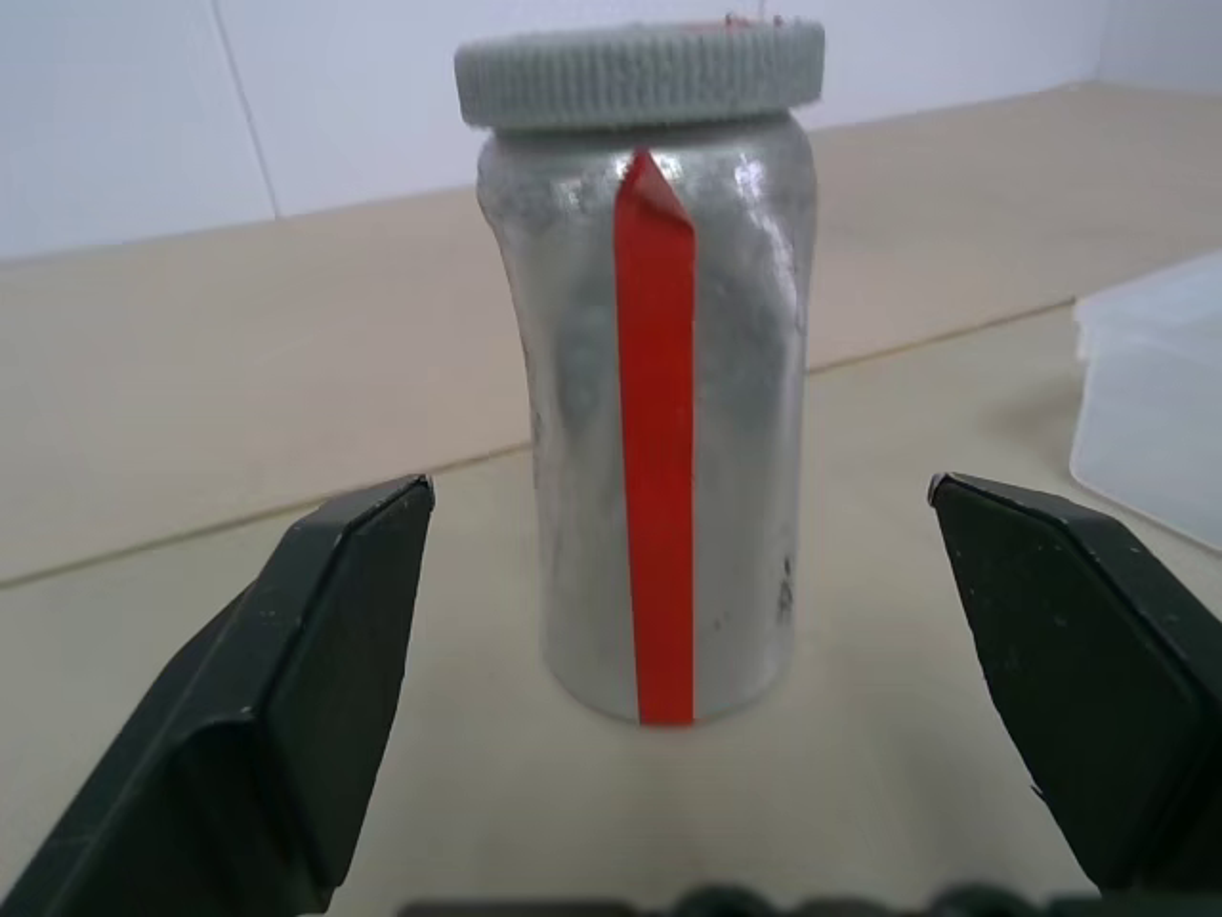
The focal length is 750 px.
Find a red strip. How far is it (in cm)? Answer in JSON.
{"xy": [655, 237], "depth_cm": 9.7}
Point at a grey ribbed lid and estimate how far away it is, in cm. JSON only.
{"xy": [638, 75], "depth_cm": 8.9}
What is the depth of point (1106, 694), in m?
0.067
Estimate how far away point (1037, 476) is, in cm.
21.2
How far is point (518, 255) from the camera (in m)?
0.107
